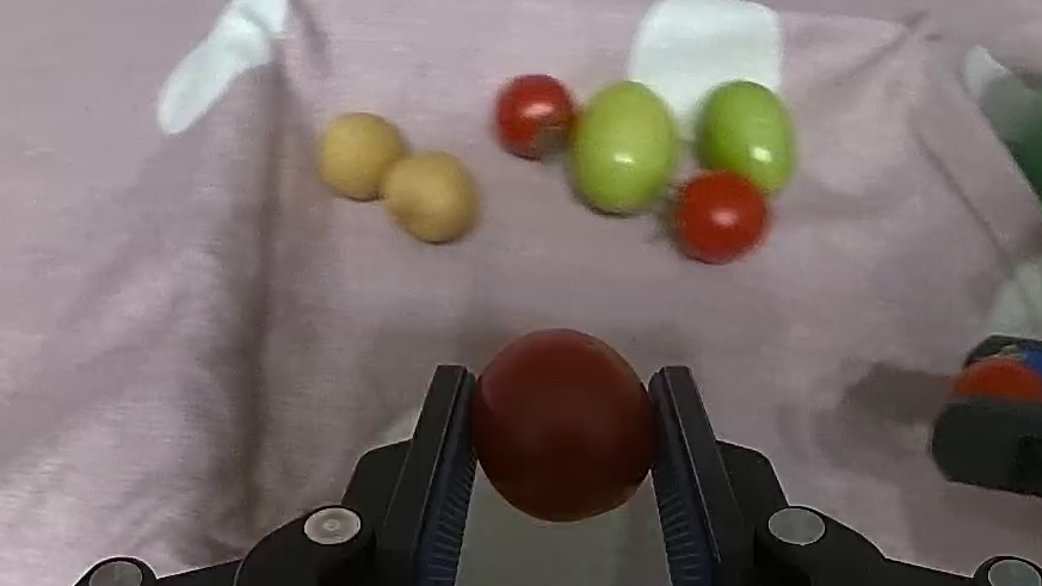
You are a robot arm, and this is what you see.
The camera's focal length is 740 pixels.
**Question:** Does moving the dark red tomato near 720,214 to the image centre require increasing its x-coordinate?
**Answer:** no

**Question:** Is the dark red tomato near 720,214 closer to the image's right edge than to its left edge?
**Answer:** yes

